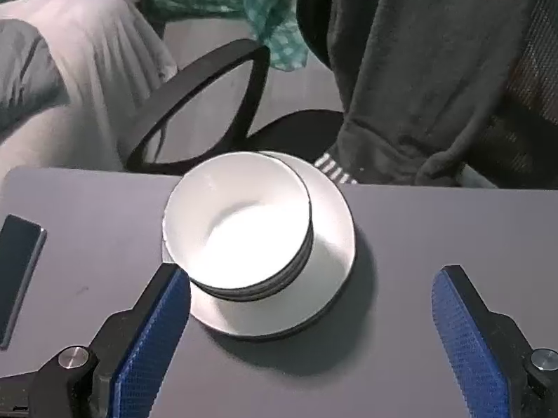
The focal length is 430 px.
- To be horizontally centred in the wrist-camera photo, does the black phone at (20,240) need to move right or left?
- Right
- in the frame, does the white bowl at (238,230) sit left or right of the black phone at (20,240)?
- Right
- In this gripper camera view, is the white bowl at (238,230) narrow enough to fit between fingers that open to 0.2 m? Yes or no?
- Yes
